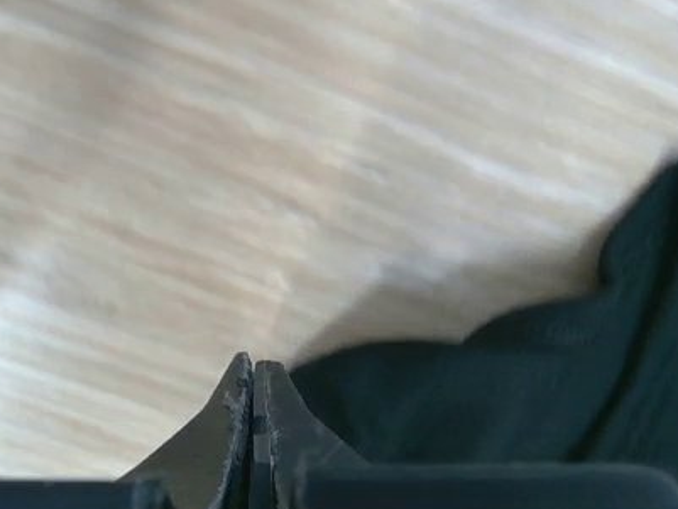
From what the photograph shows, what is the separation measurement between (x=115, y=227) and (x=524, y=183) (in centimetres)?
10.4

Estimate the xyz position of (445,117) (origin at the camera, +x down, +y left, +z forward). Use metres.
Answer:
(-0.034, -0.026, 0.171)

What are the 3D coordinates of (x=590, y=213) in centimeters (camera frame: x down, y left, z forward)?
(-1.0, -6.5, 18.0)

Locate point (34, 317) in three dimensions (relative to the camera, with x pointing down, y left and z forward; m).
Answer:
(0.016, 0.078, 0.162)

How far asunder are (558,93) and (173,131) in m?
0.096

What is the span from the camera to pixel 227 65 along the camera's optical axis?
16.1cm

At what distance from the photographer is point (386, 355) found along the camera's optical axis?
176mm

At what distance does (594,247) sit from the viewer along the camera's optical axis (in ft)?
0.596

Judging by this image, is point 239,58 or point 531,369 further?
point 531,369

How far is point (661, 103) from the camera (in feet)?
0.586

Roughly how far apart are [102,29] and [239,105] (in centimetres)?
3.7

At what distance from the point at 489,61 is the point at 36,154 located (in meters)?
0.113

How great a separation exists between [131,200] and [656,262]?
0.452 ft

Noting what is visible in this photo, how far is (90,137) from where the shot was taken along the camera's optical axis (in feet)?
0.518

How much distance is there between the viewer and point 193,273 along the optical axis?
0.166 meters

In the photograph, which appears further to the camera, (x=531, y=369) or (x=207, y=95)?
(x=531, y=369)

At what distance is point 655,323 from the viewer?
18.6 cm

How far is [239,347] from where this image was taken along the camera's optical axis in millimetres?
171

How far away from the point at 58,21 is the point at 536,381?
0.497 ft

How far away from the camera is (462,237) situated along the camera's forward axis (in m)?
0.176
